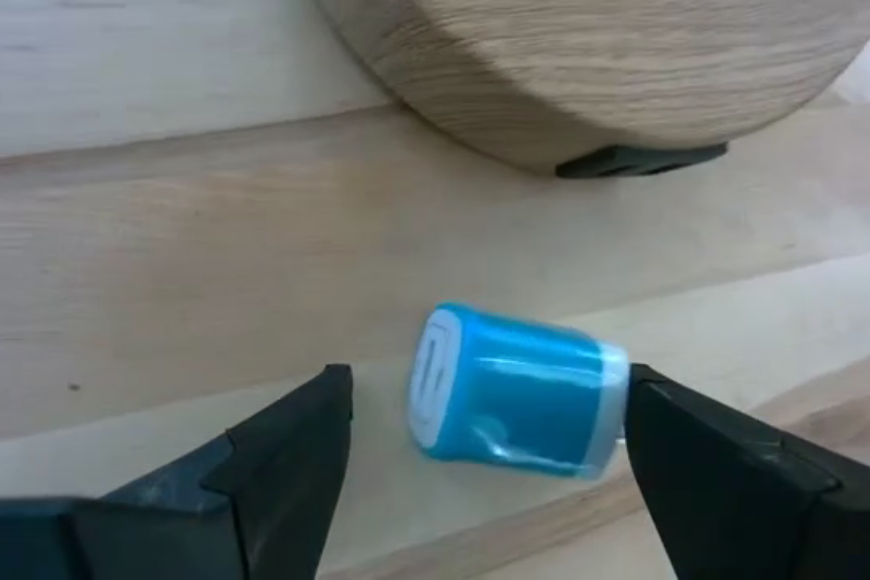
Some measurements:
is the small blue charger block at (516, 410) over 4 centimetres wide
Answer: No.
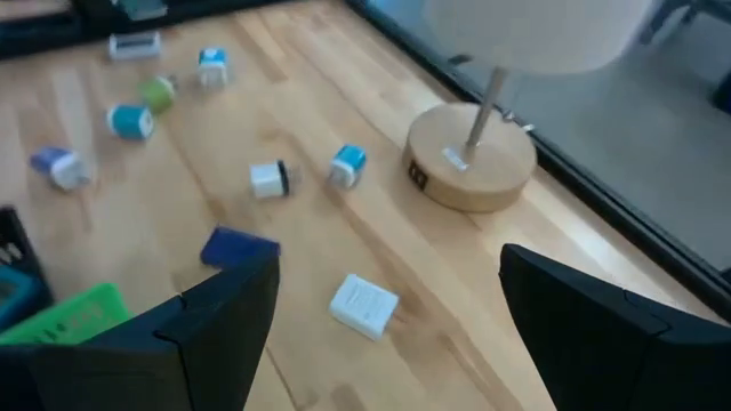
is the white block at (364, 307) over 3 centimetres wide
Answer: Yes.
